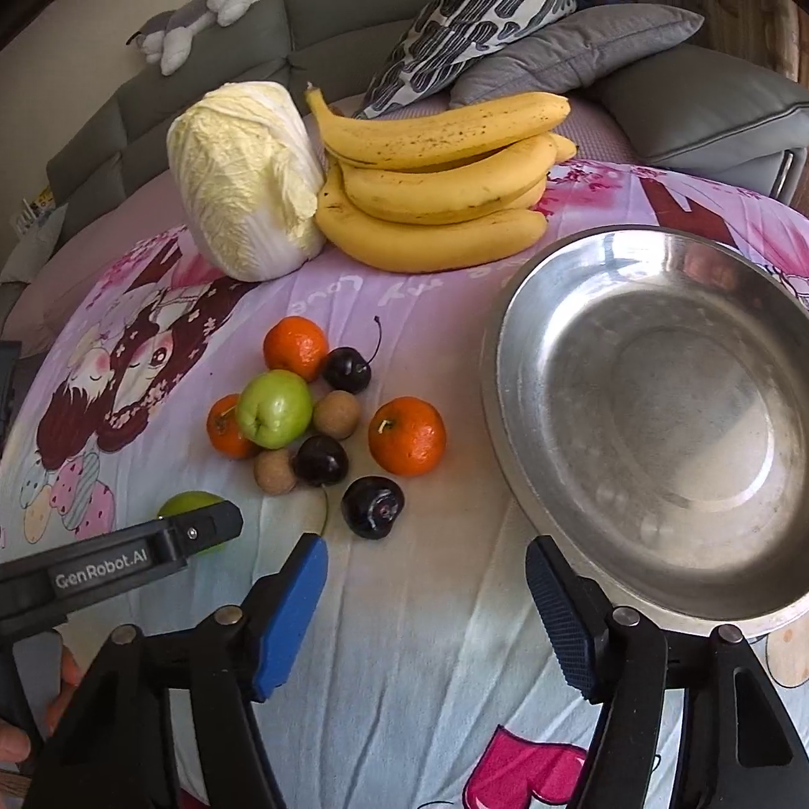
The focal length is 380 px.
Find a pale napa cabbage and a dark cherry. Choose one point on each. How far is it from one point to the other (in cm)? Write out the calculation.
Pale napa cabbage: pixel (247, 175), depth ~ 17.6 cm
Dark cherry: pixel (372, 504), depth ~ 15.7 cm
Offset across the image ~ 20.8 cm
Depth offset = 17.6 - 15.7 = 1.9 cm
Total distance = sqrt(offset across the image**2 + depth offset**2) = sqrt(20.8**2 + 1.9**2) = 20.9 cm
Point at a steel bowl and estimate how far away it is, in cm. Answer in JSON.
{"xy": [673, 414], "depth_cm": 16.7}
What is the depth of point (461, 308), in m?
0.221
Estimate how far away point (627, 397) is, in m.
0.176
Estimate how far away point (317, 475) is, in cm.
18.0
